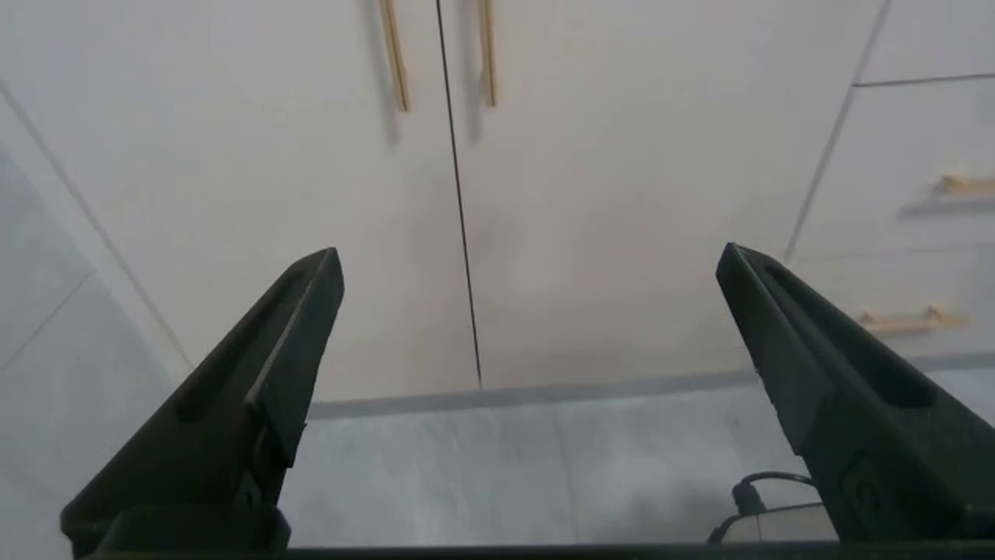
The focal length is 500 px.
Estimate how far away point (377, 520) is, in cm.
76.6
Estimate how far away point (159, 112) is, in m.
0.46
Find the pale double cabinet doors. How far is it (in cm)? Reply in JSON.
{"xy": [622, 187], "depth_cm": 56.4}
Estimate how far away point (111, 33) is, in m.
0.41
